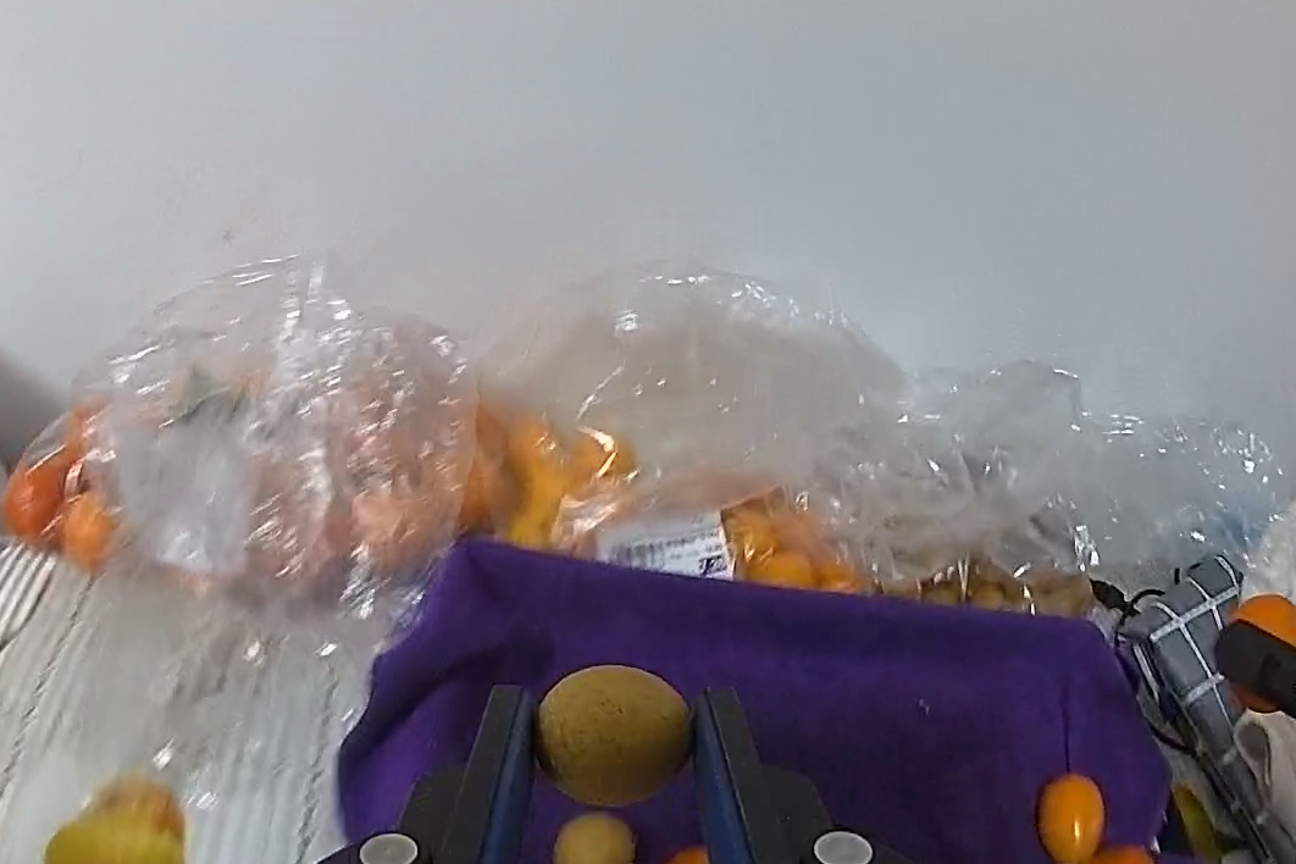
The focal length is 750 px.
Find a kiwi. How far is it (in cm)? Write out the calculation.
Position in the image: (613, 731)
Edges: (613, 665), (613, 806)
Span in the image = 806 - 665 = 141 px
Physical span ~ 2.3 cm
Depth = focal length * physical span / span in the image = 750 * 2.3 / 141 = 12.2 cm
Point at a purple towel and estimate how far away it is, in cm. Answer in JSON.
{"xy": [931, 726], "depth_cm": 30.9}
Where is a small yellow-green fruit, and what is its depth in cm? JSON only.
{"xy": [593, 847], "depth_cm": 22.0}
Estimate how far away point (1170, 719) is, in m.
0.336
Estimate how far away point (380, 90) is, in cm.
28.5
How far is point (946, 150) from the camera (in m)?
0.308
